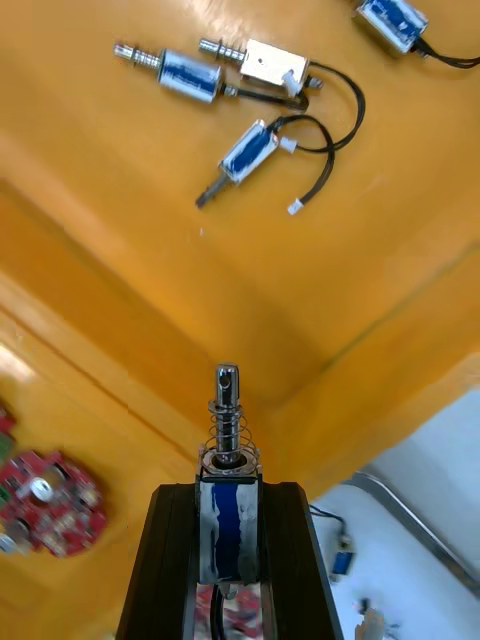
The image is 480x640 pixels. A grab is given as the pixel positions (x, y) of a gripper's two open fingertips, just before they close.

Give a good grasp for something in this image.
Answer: [[218, 124], [257, 197]]

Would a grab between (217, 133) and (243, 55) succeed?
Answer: No

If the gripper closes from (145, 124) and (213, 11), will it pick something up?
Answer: No

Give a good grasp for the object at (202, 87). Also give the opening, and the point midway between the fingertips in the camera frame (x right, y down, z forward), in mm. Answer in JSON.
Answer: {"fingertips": [[157, 110], [178, 29]], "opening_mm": 37, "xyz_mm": [-31, -118, 192]}

